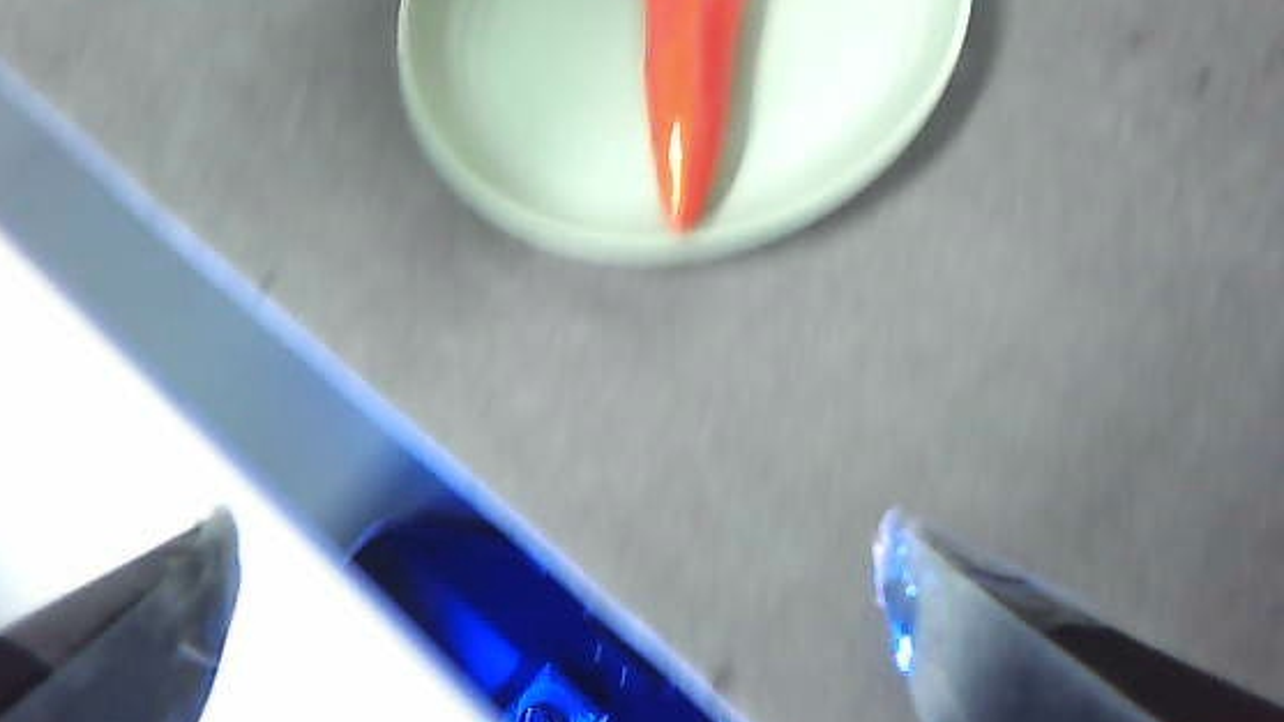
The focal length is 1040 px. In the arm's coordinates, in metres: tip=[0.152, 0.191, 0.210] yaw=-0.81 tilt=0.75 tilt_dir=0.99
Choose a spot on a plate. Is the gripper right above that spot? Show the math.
Plate: at (501, 47)
Spot straight below the gripper: (688, 652)
Gap right in the picture ≈ -0.064 m
Gap up in the picture ≈ 0.221 m
Picture right, in the arm's axes = (cos(yaw), sin(yaw)) = (cos(-0.81), sin(-0.81)) = (0.689, -0.724)
Picture up, in the arm's axes = (-sin(yaw), cos(yaw)) = (0.724, 0.689)
Move = gap right × picture right + gap up × picture up = -0.064 × (0.689, -0.724) + 0.221 × (0.724, 0.689) = (0.116, 0.199) m
New position = tip + move = (0.152, 0.191) + (0.116, 0.199) = (0.268, 0.390) m
Distance to move = √(0.116² + 0.199²) = 0.230 m
Lined up (within 0.02 m)? 0.230 ≥ 0.02, so no
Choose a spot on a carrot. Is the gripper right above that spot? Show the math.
Carrot: at (697, 8)
Spot straight below the gripper: (688, 652)
Gap right in the picture ≈ 0.013 m
Gap up in the picture ≈ 0.202 m
Picture right, in the arm's axes = (cos(yaw), sin(yaw)) = (cos(-0.81), sin(-0.81)) = (0.689, -0.724)
Picture up, in the arm's axes = (-sin(yaw), cos(yaw)) = (0.724, 0.689)
Move = gap right × picture right + gap up × picture up = 0.013 × (0.689, -0.724) + 0.202 × (0.724, 0.689) = (0.155, 0.130) m
New position = tip + move = (0.152, 0.191) + (0.155, 0.130) = (0.307, 0.321) m
Distance to move = √(0.155² + 0.130²) = 0.202 m
Lined up (within 0.02 m)? 0.202 ≥ 0.02, so no
